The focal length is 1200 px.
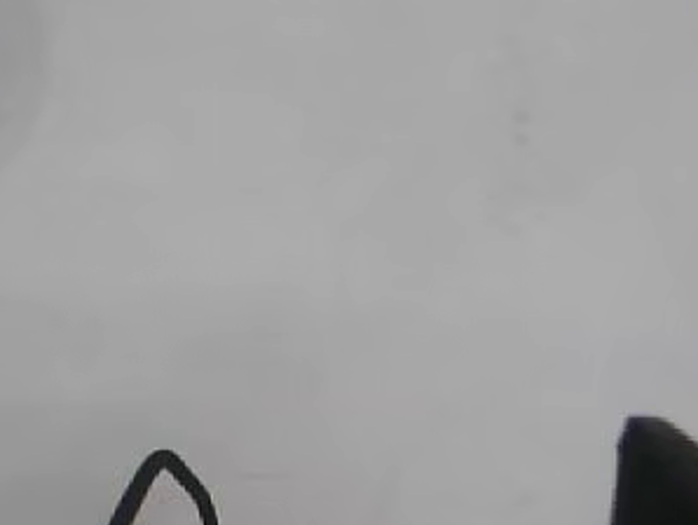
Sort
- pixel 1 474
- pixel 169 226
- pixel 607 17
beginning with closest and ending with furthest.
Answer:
pixel 1 474 → pixel 169 226 → pixel 607 17

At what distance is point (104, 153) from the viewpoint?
43.7 cm

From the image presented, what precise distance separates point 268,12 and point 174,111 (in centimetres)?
6.8

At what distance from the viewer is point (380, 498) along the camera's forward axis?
365 millimetres

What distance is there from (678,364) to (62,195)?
21.7cm

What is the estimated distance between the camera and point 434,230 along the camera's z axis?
1.407 ft

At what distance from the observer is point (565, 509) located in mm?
369

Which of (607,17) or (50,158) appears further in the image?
(607,17)

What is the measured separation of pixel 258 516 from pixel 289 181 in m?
0.131

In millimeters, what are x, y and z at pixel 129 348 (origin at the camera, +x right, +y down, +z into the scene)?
(-71, 28, 388)

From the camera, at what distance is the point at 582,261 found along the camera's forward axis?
0.426 metres

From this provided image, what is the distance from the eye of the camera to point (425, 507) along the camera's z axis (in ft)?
1.194

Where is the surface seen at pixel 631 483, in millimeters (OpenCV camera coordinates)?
(27, 21, 119)

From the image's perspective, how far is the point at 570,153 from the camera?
0.458 m

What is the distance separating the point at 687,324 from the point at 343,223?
12.0cm

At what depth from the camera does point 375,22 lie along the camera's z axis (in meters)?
0.494

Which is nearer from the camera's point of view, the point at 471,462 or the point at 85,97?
the point at 471,462

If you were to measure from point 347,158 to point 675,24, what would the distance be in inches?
6.38

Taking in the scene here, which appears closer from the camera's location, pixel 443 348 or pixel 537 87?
pixel 443 348

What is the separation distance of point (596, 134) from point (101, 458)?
0.737 feet

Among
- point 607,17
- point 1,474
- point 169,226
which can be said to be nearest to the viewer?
point 1,474

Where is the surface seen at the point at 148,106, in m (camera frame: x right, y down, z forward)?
(-0.077, -0.060, 0.453)

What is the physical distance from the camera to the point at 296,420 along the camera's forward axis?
0.378 m
